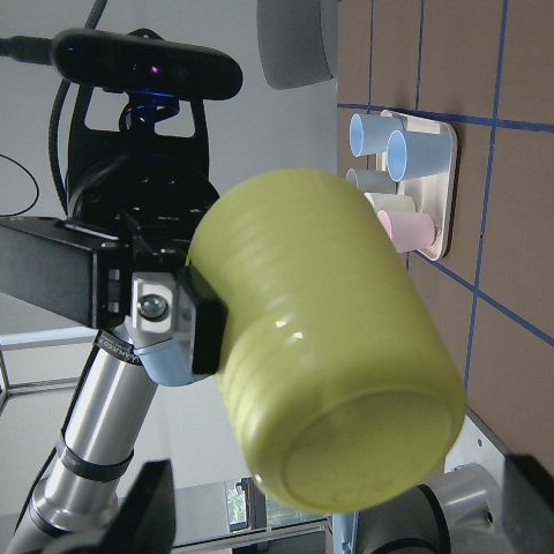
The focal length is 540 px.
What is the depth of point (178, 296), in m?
0.158
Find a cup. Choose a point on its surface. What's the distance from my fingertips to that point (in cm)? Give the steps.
Where the fingertips would meet: at (334, 470), depth ~ 16.0 cm
Cup: at (371, 132), depth ~ 95.4 cm
Forward = object depth - fingertip depth = 95.4 - 16.0 = 79.4 cm
Right of the fingertips ~ 12.2 cm
Down from the fingertips ~ -31.5 cm
Straight-line distance = sqrt(forward**2 + right**2 + down**2) = sqrt(79.4**2 + 12.2**2 + (-31.5)**2) = 86.3 cm
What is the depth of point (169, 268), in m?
0.176
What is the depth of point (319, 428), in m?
0.129
